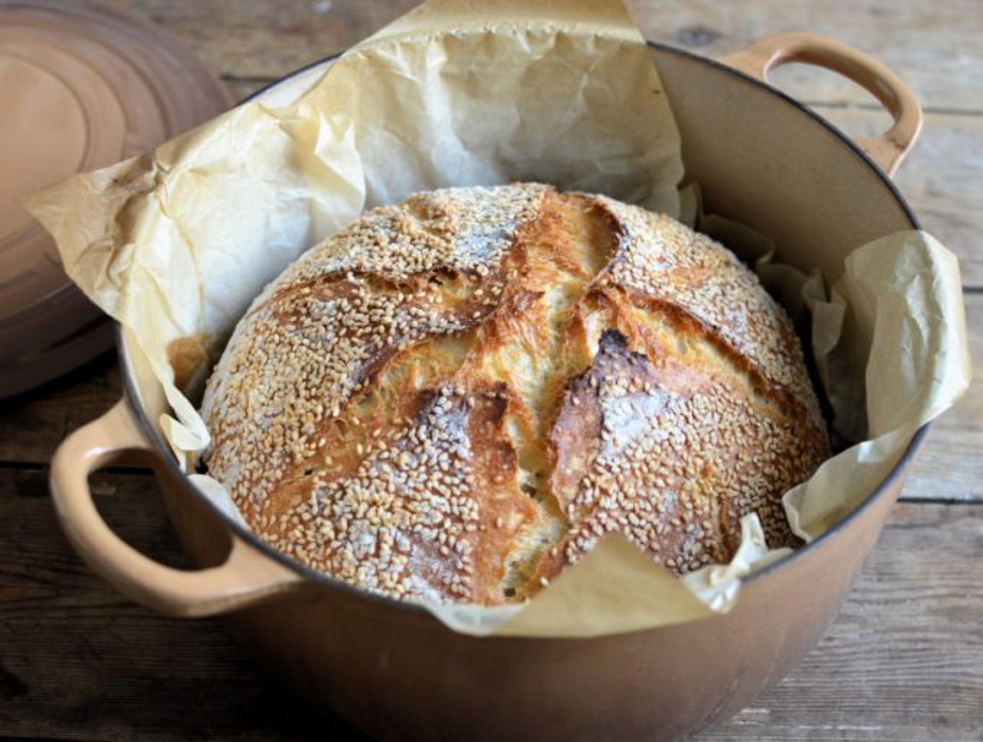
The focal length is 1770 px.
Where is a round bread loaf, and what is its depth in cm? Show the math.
Location: (511, 397)
Endpoints: (203, 410), (805, 384)
Size in pixels = √((805 - 203)² + (410 - 384)²) = 603 px
Physical size ≈ 19.9 cm
Depth = focal length × physical size / size in pixels = 1770 × 19.9 / 603 = 58.4 cm
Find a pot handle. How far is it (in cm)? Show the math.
Location: (133, 564)
Endpoints: (55, 451), (237, 608)
Size in pixels = √((237 - 55)² + (608 - 451)²) = 240 px
Physical size ≈ 6.7 cm
Depth = focal length × physical size / size in pixels = 1770 × 6.7 / 240 = 49.4 cm
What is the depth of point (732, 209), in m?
0.705
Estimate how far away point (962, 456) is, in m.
0.686
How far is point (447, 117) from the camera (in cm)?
69.3
